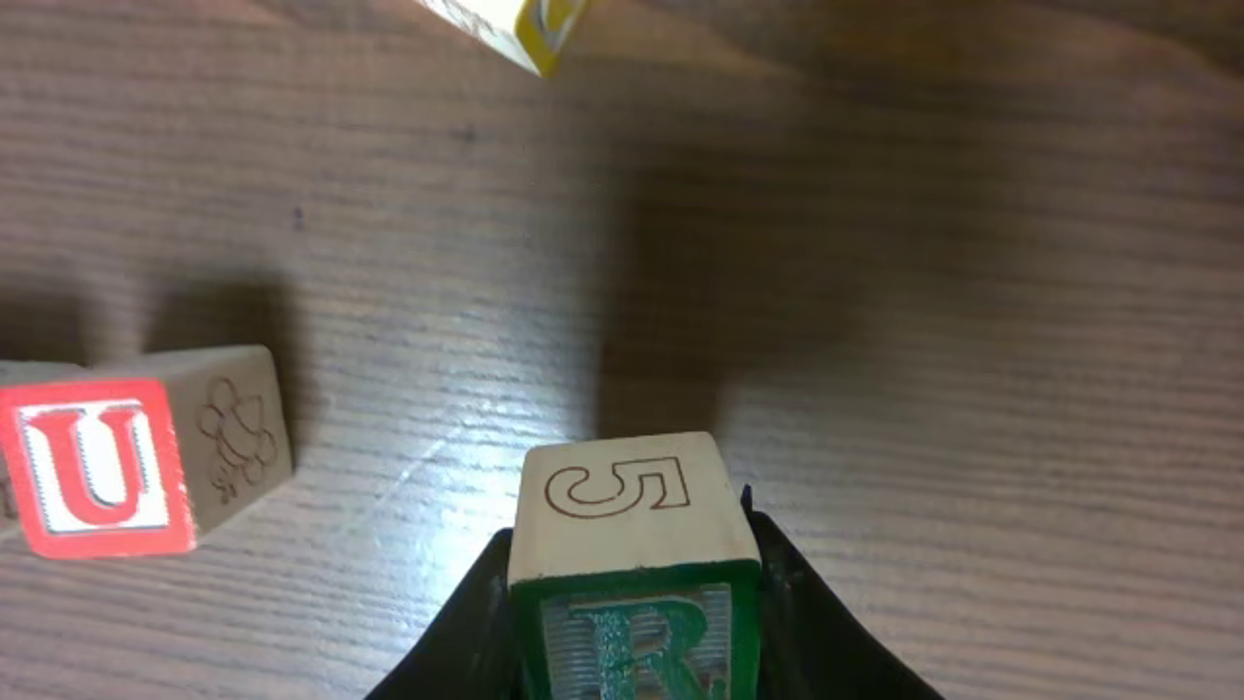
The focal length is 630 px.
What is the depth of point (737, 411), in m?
0.126
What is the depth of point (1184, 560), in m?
0.126
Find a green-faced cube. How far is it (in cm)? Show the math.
Pixel: (632, 553)
Edge pixels: (510, 566), (759, 566)
Apparent size = 759 - 510 = 249 px
True size ≈ 3.0 cm
Depth = focal length · true size / apparent size = 630 · 3.0 / 249 = 7.6 cm
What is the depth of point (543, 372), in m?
0.127
